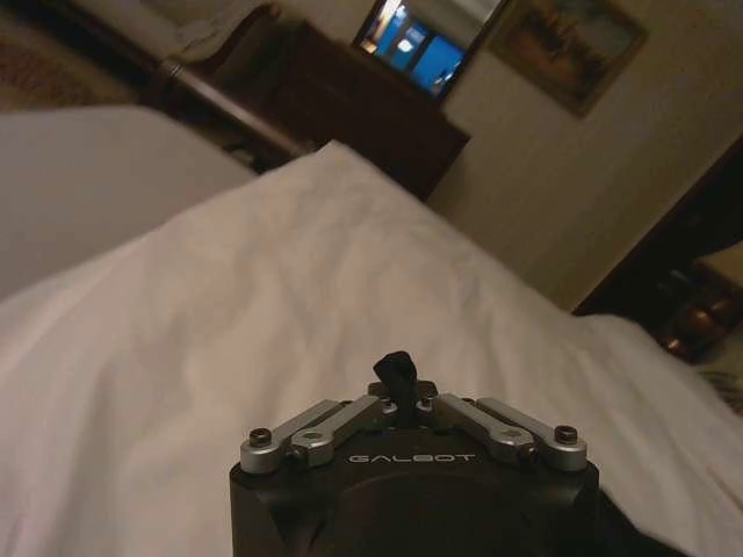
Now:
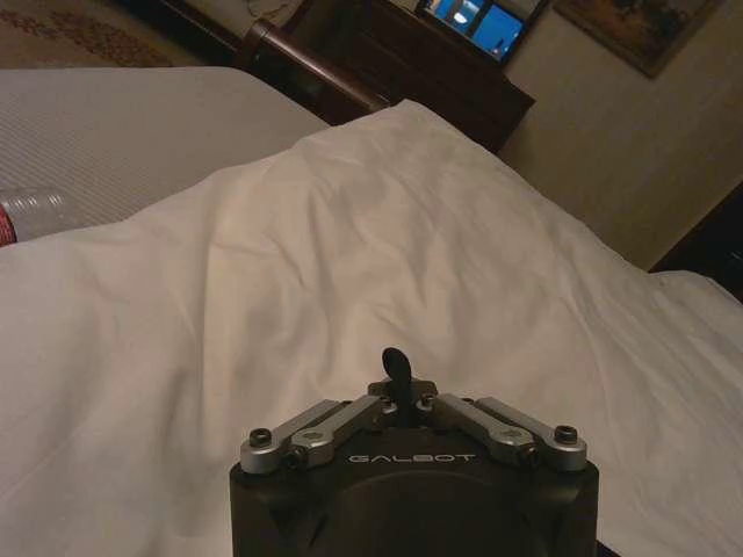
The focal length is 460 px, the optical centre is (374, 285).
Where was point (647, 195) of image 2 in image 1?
[580, 227]
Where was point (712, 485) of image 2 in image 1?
out of view
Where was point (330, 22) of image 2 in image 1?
[264, 53]
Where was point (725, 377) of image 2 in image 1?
[644, 462]
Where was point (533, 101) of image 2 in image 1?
[469, 137]
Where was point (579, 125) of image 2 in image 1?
[515, 160]
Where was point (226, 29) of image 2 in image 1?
[152, 57]
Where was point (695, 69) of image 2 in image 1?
[619, 110]
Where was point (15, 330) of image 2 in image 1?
out of view
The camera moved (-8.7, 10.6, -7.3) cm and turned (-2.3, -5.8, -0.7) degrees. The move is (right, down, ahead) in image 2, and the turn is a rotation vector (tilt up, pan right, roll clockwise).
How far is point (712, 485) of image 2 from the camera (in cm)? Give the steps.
In image 1: out of view, so can't triangulate
Depth by eye ≈ 43.1 cm
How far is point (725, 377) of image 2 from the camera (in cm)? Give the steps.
In image 1: (644, 462)
Lens distortion: small
With the camera's turn undone = (644, 462) rotated by (2.3, 5.8, 0.7) degrees = (704, 456)
Disparity in y = 456 - 377 = 79 px
Pixels from centre = 456 - 285 = 171 px
Depth = (focal length * move down - pixels from centre * move ahead) / disparity = (460 * 10.6 - 171 * (-7.3)) / 79 = (4876 - (-1248.3)) / 79 = 6124.3 / 79 = 77.5 cm
